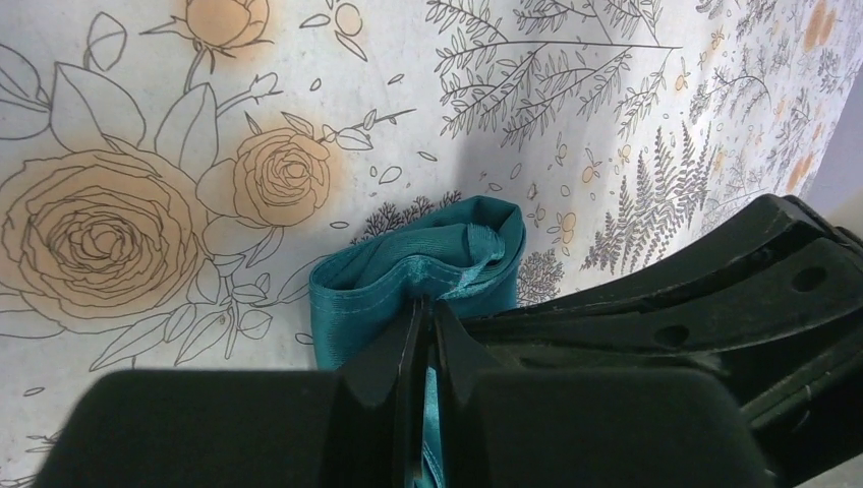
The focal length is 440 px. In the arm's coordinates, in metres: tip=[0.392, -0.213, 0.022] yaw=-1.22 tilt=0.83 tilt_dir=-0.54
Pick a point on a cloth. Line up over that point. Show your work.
Cloth: at (448, 258)
Going straight down, the gripper lands at: (408, 292)
Offset right in the picture ≈ 0.002 m
Offset up in the picture ≈ 0.020 m
Picture right, in the arm's axes = (cos(yaw), sin(yaw)) = (cos(-1.22), sin(-1.22)) = (0.344, -0.939)
Picture up, in the arm's axes = (-sin(yaw), cos(yaw)) = (0.939, 0.344)
Move = offset right * picture right + offset up * picture up = 0.002 * (0.344, -0.939) + 0.020 * (0.939, 0.344) = (0.019, 0.005) m
Goal = tip + move = (0.392, -0.213) + (0.019, 0.005) = (0.411, -0.208) m
Distance to move = sqrt(0.019^2 + 0.005^2) = 0.01965 m
Already lined up (within 0.02 m)? 0.01965 < 0.02, so yes
